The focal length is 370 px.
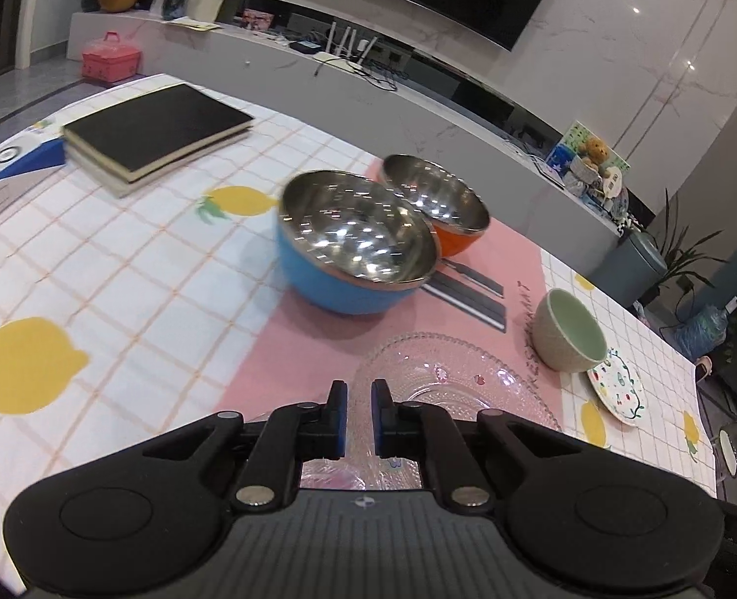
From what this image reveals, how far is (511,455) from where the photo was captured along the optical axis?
0.240 ft

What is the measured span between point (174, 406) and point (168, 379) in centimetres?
2.0

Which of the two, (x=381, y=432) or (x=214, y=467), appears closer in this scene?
(x=214, y=467)

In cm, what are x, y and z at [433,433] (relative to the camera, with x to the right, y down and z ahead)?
(1.6, 3.3, 8.6)

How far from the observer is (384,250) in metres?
0.307

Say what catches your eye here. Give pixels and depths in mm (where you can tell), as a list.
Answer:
- orange steel bowl (441,205): 406 mm
- book (156,131): 341 mm
- pink mat (303,357): 269 mm
- clear glass plate (451,381)
- painted white plate (618,386): 411 mm
- lemon tablecloth (117,278): 240 mm

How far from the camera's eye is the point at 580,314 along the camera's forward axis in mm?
380

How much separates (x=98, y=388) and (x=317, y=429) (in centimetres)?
18.4

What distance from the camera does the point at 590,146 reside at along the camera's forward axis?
1.342 m

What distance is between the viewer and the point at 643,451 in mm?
359

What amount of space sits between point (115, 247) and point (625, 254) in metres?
1.689

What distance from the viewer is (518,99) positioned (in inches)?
53.62

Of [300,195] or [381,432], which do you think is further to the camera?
[300,195]

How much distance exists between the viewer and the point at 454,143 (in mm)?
1346

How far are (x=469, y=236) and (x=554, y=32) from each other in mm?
1477

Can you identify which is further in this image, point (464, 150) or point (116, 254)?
point (464, 150)

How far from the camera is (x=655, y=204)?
4.756 ft

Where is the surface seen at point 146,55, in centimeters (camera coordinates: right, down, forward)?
(-106.3, -118.0, 123.3)
